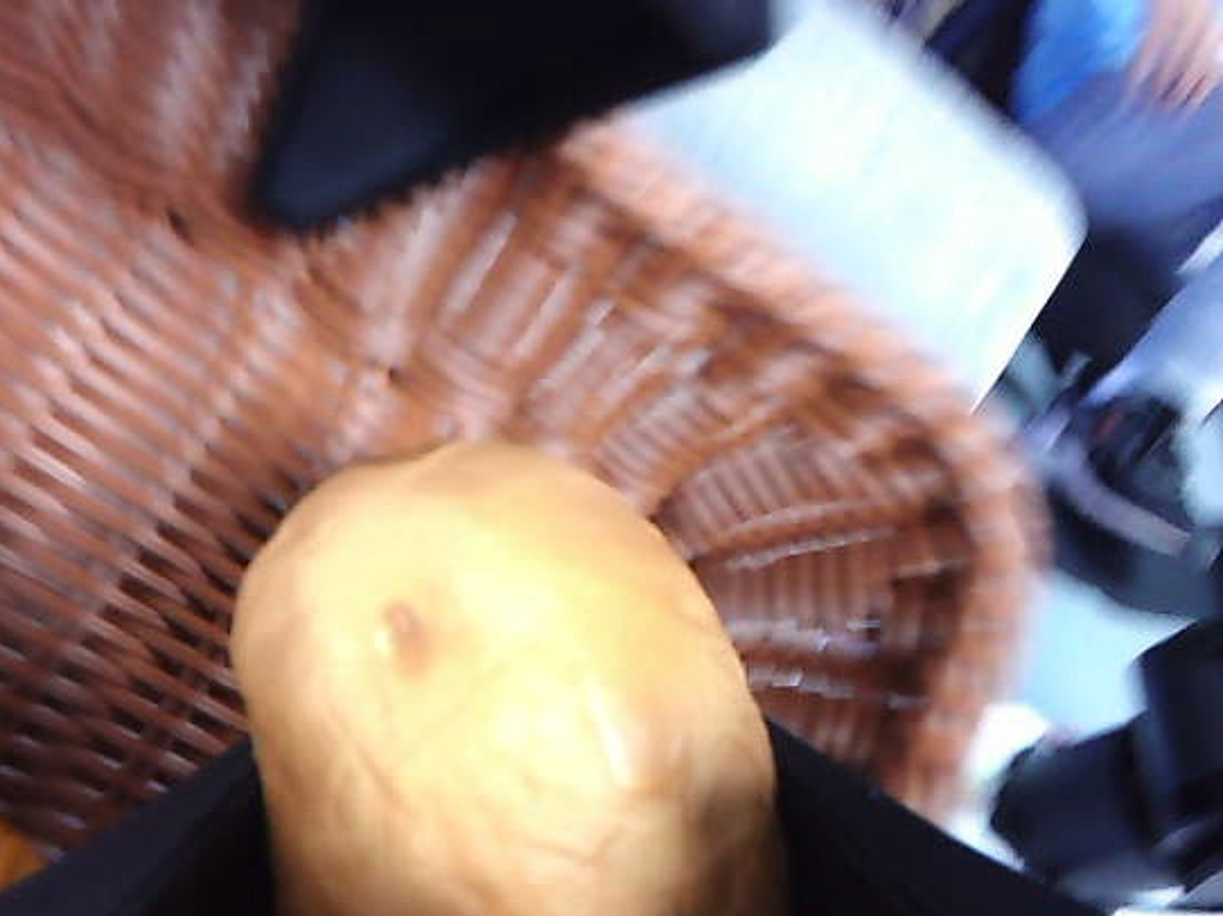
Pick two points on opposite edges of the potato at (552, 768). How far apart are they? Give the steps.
Real size ≈ 5.2 cm
Endpoints: (266, 798), (768, 746)
Size in pixels = √((768 − 266)² + (798 − 746)²) = 505 px
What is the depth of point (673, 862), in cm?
9.1
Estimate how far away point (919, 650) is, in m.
0.192
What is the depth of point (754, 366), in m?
0.197
